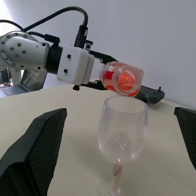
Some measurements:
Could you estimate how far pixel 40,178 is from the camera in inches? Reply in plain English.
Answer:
Along the camera's viewing axis, pixel 40,178 is 2.6in out.
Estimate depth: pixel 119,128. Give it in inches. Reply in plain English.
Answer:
Pixel 119,128 lies at roughly 8.1in from the camera.
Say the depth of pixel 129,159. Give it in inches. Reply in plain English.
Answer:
From the lens, pixel 129,159 is about 8.8in away.
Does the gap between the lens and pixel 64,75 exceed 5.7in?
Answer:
Yep.
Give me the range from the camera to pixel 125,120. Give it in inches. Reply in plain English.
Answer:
From the lens, pixel 125,120 is about 7.9in away.
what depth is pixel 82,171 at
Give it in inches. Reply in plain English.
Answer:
Pixel 82,171 sits 12.3in from the camera.
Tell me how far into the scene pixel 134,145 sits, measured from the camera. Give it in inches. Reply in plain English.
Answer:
Looking through the camera, pixel 134,145 is about 8.5in away.
